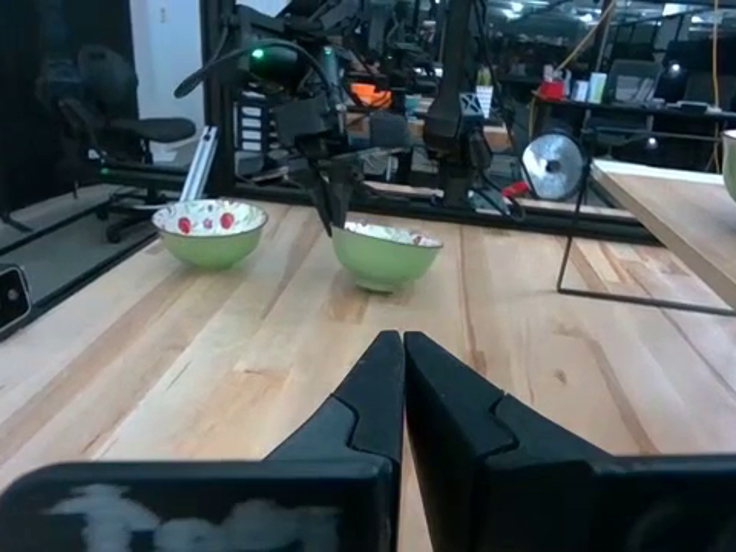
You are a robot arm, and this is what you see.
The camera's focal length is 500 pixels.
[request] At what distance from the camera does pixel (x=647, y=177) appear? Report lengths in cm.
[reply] About 44.6 cm
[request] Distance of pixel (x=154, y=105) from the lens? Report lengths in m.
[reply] About 3.092 m
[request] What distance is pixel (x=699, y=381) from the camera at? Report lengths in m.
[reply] About 0.420 m
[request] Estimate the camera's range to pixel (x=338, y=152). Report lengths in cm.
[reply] About 50.5 cm
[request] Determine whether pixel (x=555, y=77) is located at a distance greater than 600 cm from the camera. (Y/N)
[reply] N
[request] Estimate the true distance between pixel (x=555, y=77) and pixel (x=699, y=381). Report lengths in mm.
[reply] About 3457 mm
